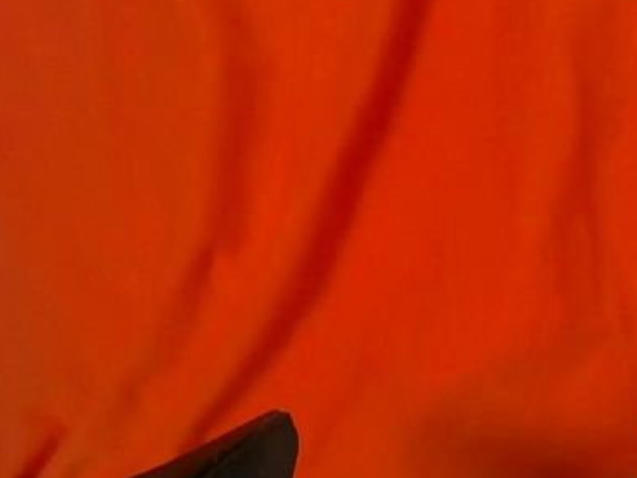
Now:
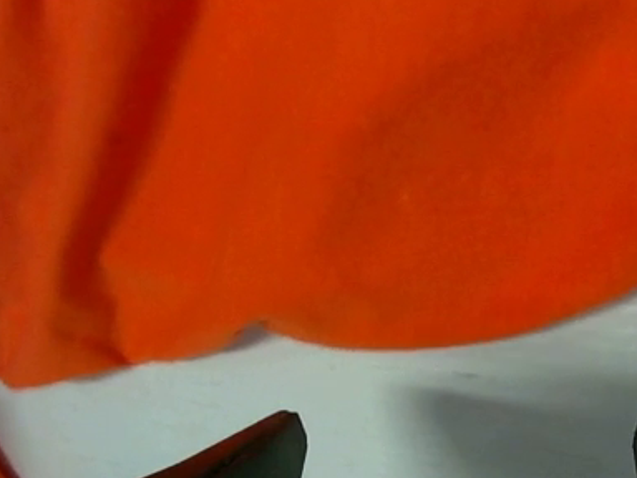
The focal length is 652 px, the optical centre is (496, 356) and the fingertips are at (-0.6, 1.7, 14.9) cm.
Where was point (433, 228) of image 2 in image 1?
[485, 440]
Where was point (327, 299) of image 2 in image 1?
out of view
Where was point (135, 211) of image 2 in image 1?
[250, 408]
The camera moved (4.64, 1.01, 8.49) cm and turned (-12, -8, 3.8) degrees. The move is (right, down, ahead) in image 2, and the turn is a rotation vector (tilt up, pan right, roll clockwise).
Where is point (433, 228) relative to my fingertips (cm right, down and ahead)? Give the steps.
Match in image 1: (485, 440)
Lens distortion: small
With the camera's turn undone = (485, 440) rotated by (12, 8, -3.8) degrees = (578, 300)
Disparity in x = 578 - 433 = 145 px
Pixels from centre = 578 - 496 = 82 px
Depth = (focal length * move right - pixels from centre * move ahead) / disparity = (652 * 4.64 - 82 * 8.49) / 145 = (3025.28 - 696.18) / 145 = 2329.1 / 145 = 16.1 cm
Right of the camera = (x - centre x) * depth / focal length = (433 - 496) * 16.1 / 652 = -1.6 cm
Down from the camera = (y - centre y) * depth / focal length = (228 - 356) * 16.1 / 652 = -3.2 cm
From the fingertips = (right, down, depth) - fingertips = (-1.6, -3.2, 16.1) - (-0.6, 1.7, 14.9) = (-1.0, -4.9, 1.2) cm
Between the fingers? no
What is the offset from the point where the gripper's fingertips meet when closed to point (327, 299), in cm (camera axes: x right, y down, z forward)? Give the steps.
Match in image 1: out of view, so can't triangulate
Depth ≈ 17.1 cm
Right of the camera = (x - centre x) * depth / focal length = (327 - 496) * 17.1 / 652 = -4.4 cm
Down from the camera = (y - centre y) * depth / focal length = (299 - 356) * 17.1 / 652 = -1.5 cm
From the fingertips = (right, down, depth) - fingertips = (-4.4, -1.5, 17.1) - (-0.6, 1.7, 14.9) = (-3.8, -3.2, 2.2) cm
Between the fingers? no
